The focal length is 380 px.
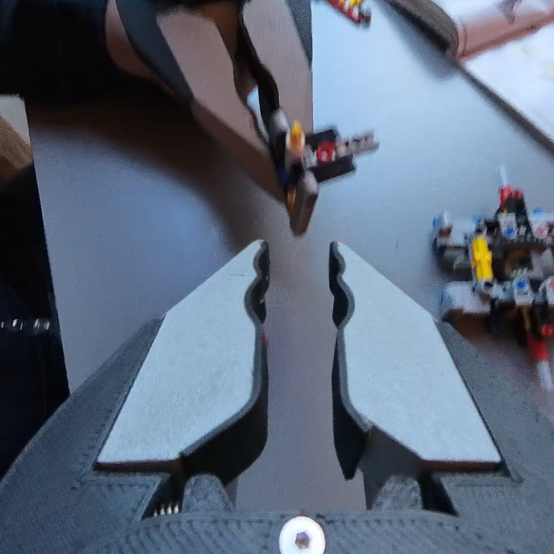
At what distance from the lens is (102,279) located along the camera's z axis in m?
0.242

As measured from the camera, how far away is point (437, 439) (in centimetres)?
6.5

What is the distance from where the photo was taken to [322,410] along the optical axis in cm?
19.4

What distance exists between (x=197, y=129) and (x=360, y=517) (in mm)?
288

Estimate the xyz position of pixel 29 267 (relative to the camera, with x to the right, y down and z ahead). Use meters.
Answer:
(-0.234, -0.008, 0.378)

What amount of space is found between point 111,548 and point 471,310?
18.8 cm

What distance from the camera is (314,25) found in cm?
33.2

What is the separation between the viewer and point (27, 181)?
41.5cm

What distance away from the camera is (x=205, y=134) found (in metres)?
0.288

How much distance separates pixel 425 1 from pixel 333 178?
0.238 meters

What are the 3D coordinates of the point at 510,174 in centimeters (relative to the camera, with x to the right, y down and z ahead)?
(15.7, -6.8, 24.5)

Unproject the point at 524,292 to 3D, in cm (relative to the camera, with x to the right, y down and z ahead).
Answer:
(12.7, 0.8, 18.5)

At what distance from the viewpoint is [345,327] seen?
95 mm

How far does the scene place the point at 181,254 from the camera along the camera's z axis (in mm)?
245

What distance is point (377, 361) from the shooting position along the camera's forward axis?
8.1 centimetres
